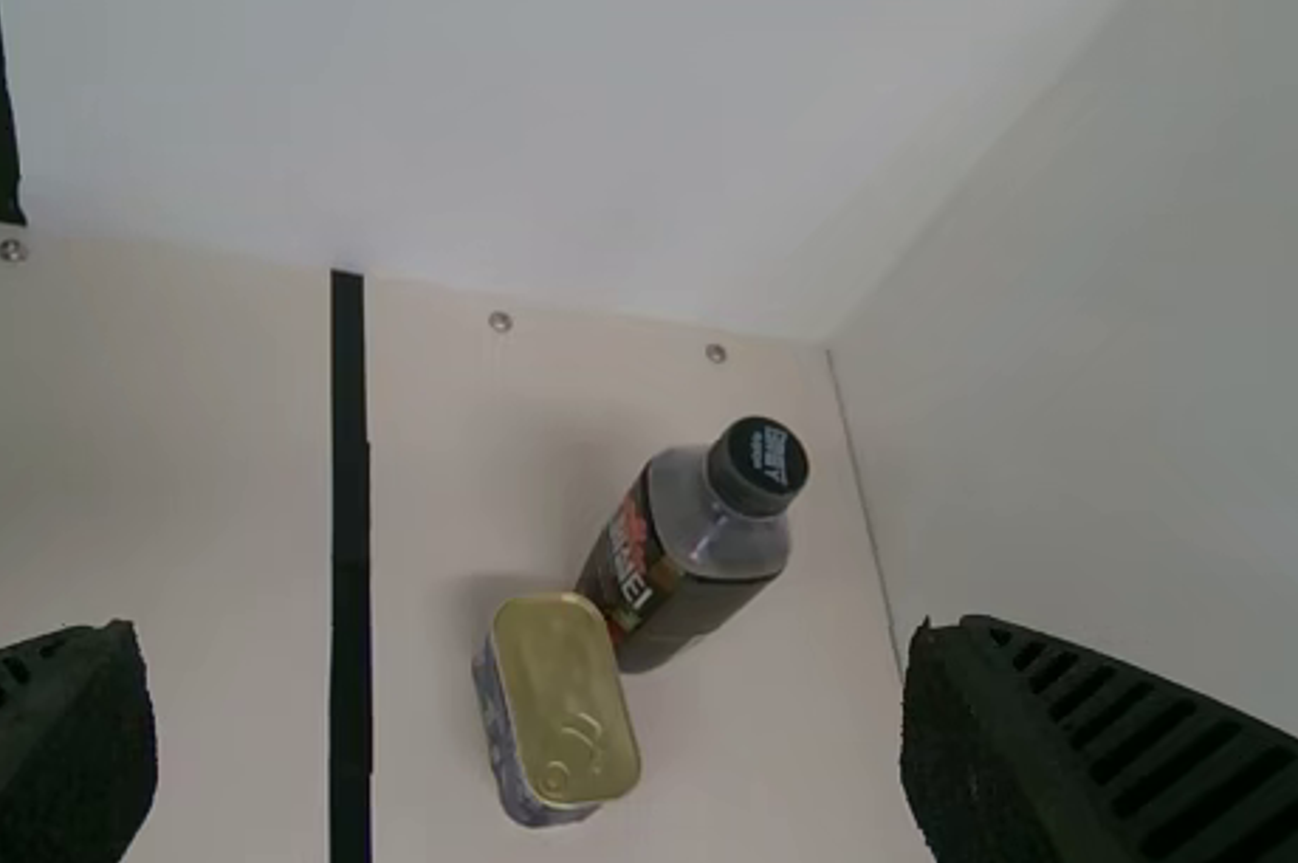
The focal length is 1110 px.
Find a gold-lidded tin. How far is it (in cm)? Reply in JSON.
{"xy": [546, 672], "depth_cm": 50.3}
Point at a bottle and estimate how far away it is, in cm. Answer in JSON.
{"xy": [692, 545], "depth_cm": 46.7}
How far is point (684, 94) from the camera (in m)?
0.547
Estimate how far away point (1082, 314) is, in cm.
53.3
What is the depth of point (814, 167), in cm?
59.9
